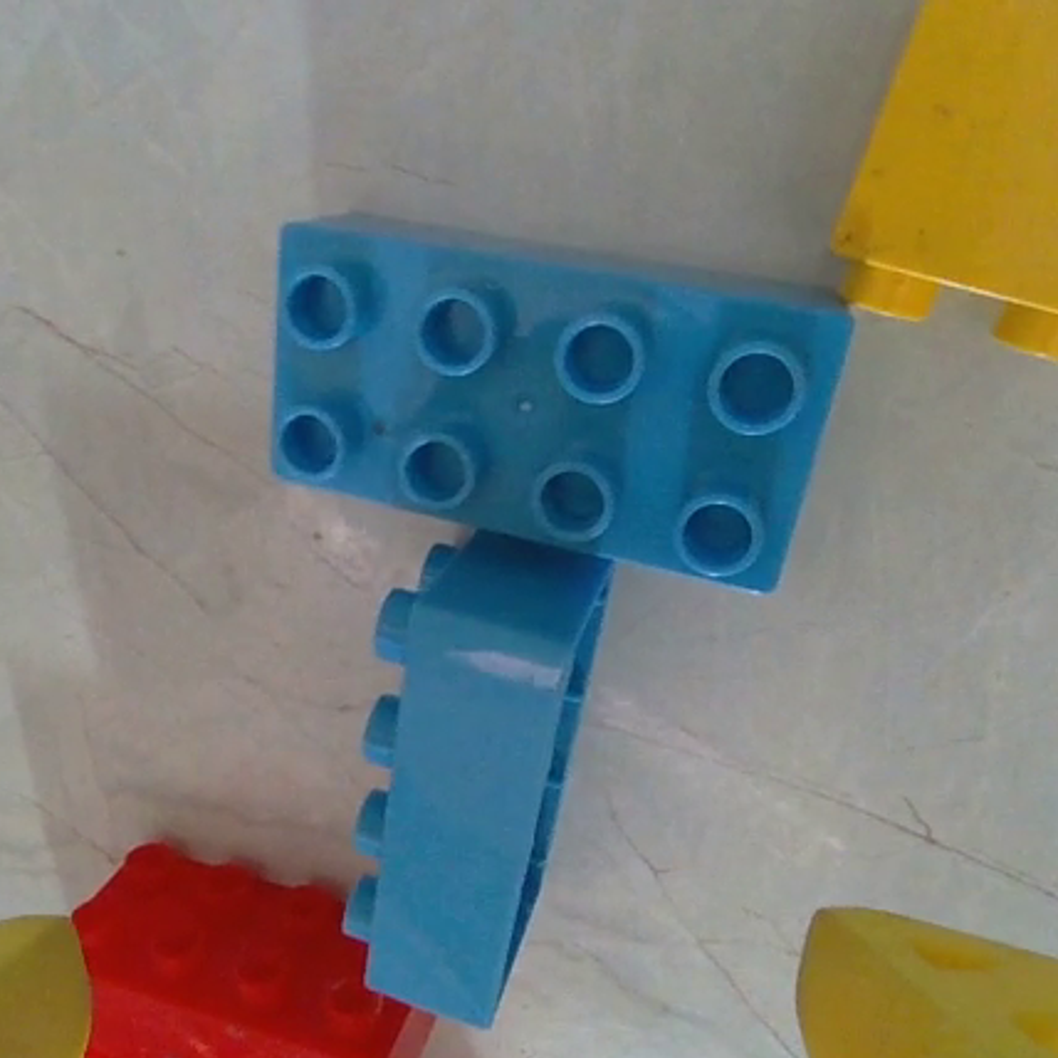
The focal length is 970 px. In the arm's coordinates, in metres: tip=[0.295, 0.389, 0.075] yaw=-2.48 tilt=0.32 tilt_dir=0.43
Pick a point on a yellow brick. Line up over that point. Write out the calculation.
Yellow brick: pixel (1041, 161)
Where the gripper would land: (509, 803)
Error right in the image ≈ 0.046 m
Error up in the image ≈ 0.071 m
Image right, in the arm's axes = (cos(yaw), sin(yaw)) = (cos(-2.48), sin(-2.48)) = (-0.789, -0.614)
Image up, in the arm's axes = (-sin(yaw), cos(yaw)) = (0.614, -0.789)
Move = error right × image right + error up × image up = 0.046 × (-0.789, -0.614) + 0.071 × (0.614, -0.789) = (0.007, -0.084) m
New position = tip + move = (0.295, 0.389) + (0.007, -0.084) = (0.302, 0.305) m
Distance to move = √(0.007² + (-0.084)²) = 0.084 m
Already lined up (within 0.02 m)? 0.084 ≥ 0.02, so no
